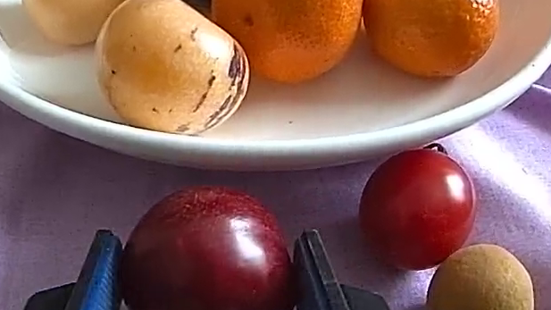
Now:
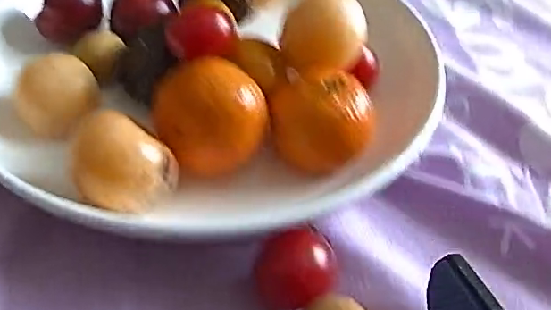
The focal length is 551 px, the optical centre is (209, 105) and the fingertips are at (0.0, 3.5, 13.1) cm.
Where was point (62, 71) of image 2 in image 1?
out of view
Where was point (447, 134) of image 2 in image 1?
out of view
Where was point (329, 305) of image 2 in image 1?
[473, 254]
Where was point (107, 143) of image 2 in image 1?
[153, 34]
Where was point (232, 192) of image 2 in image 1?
[322, 103]
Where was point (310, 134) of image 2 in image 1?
[424, 24]
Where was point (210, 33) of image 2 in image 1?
out of view
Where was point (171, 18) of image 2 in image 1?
out of view
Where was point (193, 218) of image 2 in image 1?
[273, 137]
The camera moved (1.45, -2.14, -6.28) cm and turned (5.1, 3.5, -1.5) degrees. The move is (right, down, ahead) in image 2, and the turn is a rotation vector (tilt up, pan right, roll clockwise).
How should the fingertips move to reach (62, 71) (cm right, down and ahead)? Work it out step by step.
Same point in image 1: out of view, so can't triangulate
Depth by eye ≈ 25.9 cm
Right of the camera ≈ -7.1 cm
Down from the camera ≈ -1.7 cm
Offset = (right, down, depth) - fingertips = (-7.1, -1.7, 25.9) - (0.0, 3.5, 13.1) = (-7.1, -5.2, 12.8) cm
Is that point where the fingertips would close? no
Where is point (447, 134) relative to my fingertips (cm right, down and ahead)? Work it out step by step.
Same point in image 1: out of view, so can't triangulate
Depth by eye ≈ 27.3 cm
Right of the camera ≈ 12.7 cm
Down from the camera ≈ 1.5 cm
Offset = (right, down, depth) - fingertips = (12.7, 1.5, 27.3) - (0.0, 3.5, 13.1) = (12.7, -2.0, 14.2) cm
Is that point where the fingertips would close? no
